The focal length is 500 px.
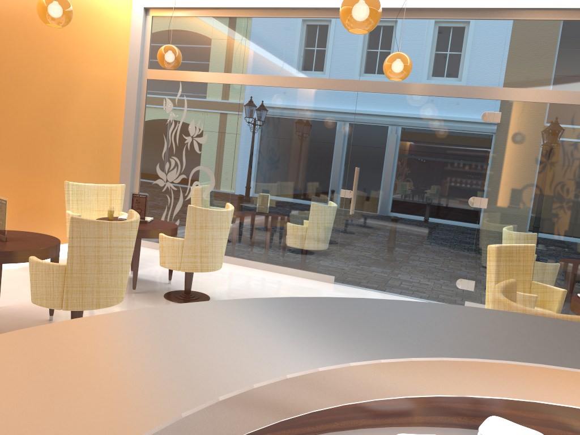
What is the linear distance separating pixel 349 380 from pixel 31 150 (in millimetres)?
6003

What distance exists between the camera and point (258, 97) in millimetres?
6825

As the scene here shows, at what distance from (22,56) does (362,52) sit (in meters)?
4.01

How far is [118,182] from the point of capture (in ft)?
24.9

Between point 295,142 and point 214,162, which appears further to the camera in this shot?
point 214,162

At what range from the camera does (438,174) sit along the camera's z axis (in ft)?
20.0

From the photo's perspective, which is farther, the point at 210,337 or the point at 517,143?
the point at 517,143

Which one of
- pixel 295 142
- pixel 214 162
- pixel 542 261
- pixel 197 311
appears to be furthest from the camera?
pixel 214 162

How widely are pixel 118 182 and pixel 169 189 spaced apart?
33.0 inches

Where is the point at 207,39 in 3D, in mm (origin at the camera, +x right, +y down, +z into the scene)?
(-1155, -2496, 7037)

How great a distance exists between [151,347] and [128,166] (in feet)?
22.5

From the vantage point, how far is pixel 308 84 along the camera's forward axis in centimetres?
656

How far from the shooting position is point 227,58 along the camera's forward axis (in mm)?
6944

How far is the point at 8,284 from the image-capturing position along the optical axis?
199 inches

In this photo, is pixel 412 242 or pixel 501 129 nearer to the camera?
pixel 501 129

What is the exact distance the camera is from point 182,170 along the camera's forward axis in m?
7.32

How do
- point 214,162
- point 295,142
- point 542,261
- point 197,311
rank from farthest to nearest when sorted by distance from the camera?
point 214,162 → point 295,142 → point 542,261 → point 197,311

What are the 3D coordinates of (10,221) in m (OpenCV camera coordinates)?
(-3.29, 0.04, 5.91)

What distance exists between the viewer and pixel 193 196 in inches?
287

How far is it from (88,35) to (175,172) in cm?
212

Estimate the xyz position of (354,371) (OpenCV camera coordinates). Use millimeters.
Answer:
(146, 348, 1134)

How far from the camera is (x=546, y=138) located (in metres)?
5.65

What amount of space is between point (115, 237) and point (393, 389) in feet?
9.03
